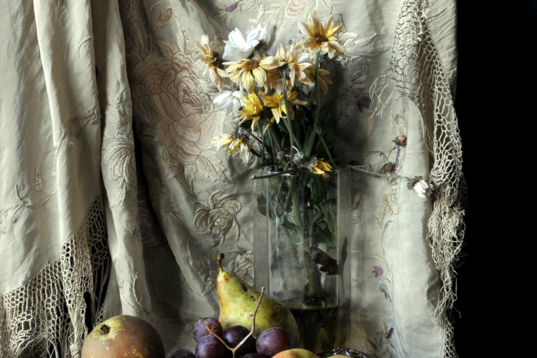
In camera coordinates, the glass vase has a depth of 78.6 cm.
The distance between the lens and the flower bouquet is 76.4 cm.
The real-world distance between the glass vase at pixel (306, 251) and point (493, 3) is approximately 30.2 cm.
